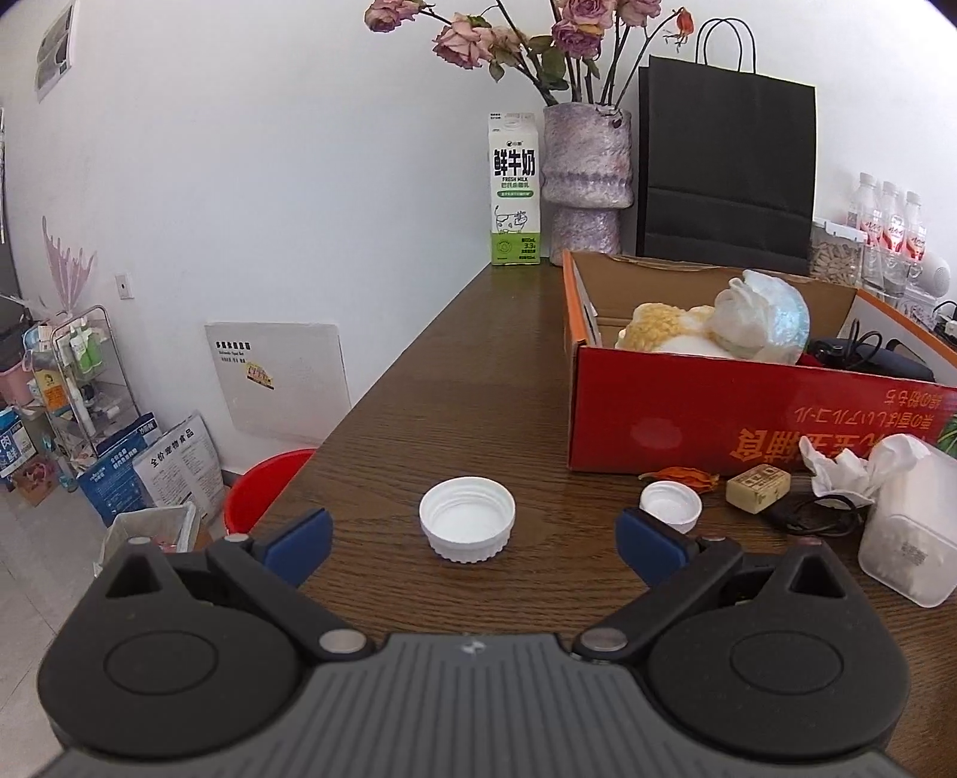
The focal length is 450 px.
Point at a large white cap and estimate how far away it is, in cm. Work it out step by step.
Position in the image: (467, 525)
Edges: (419, 520), (515, 520)
Size in the image = 515 - 419 = 96 px
True size ≈ 4.0 cm
Distance from the camera = focal length * true size / size in the image = 450 * 4.0 / 96 = 18.8 cm
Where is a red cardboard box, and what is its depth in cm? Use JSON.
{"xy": [688, 413], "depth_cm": 19.4}
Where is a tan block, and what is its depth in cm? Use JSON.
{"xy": [758, 488], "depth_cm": 17.9}
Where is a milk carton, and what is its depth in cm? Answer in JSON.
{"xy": [515, 192], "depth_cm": 58.7}
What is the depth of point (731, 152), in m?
0.464
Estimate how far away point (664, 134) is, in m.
0.482
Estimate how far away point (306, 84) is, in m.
0.648
